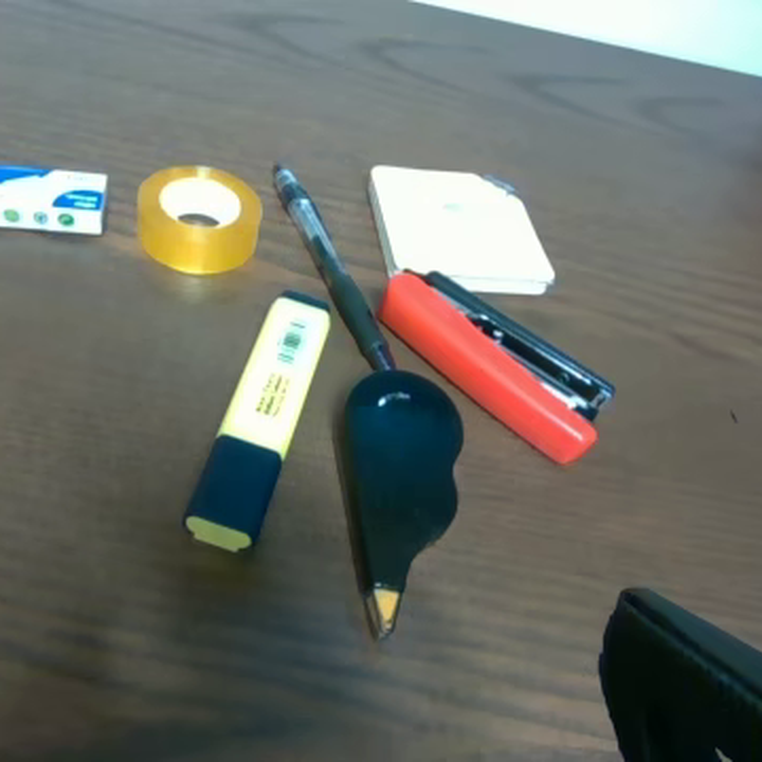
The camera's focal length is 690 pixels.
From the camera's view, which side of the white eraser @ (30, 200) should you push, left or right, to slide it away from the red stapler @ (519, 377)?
right

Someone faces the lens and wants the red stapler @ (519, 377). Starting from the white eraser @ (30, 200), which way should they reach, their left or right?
left

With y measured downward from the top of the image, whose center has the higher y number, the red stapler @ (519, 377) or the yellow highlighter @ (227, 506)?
the yellow highlighter

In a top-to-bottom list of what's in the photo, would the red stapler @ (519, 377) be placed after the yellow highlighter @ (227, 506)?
no

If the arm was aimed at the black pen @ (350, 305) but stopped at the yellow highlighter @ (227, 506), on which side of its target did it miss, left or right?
left

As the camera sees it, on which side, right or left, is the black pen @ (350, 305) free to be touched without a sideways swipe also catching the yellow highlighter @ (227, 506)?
right

